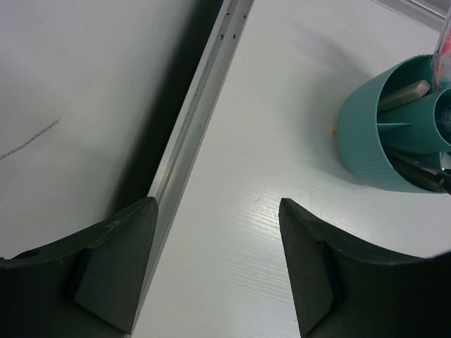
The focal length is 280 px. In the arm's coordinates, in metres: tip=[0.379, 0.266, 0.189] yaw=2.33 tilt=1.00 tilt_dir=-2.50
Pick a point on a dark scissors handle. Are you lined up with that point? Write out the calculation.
Dark scissors handle: pixel (421, 173)
Going straight down, the gripper lands at: (196, 201)
Error right in the image ≈ 0.231 m
Error up in the image ≈ 0.028 m
Image right, in the arm's axes = (cos(yaw), sin(yaw)) = (cos(2.33), sin(2.33)) = (-0.688, 0.725)
Image up, in the arm's axes = (-sin(yaw), cos(yaw)) = (-0.725, -0.688)
Move = error right × image right + error up × image up = 0.231 × (-0.688, 0.725) + 0.028 × (-0.725, -0.688) = (-0.179, 0.148) m
Goal = tip + move = (0.379, 0.266) + (-0.179, 0.148) = (0.200, 0.414) m
Distance to move = √((-0.179)² + 0.148²) = 0.232 m
Lined up (within 0.02 m)? 0.232 ≥ 0.02, so no
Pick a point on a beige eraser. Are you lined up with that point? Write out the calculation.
Beige eraser: pixel (403, 94)
Going straight down, the gripper lands at: (196, 201)
Error right in the image ≈ 0.220 m
Error up in the image ≈ 0.115 m
Image right, in the arm's axes = (cos(yaw), sin(yaw)) = (cos(2.33), sin(2.33)) = (-0.688, 0.725)
Image up, in the arm's axes = (-sin(yaw), cos(yaw)) = (-0.725, -0.688)
Move = error right × image right + error up × image up = 0.220 × (-0.688, 0.725) + 0.115 × (-0.725, -0.688) = (-0.235, 0.080) m
Goal = tip + move = (0.379, 0.266) + (-0.235, 0.080) = (0.144, 0.346) m
Distance to move = √((-0.235)² + 0.080²) = 0.248 m
Lined up (within 0.02 m)? 0.248 ≥ 0.02, so no
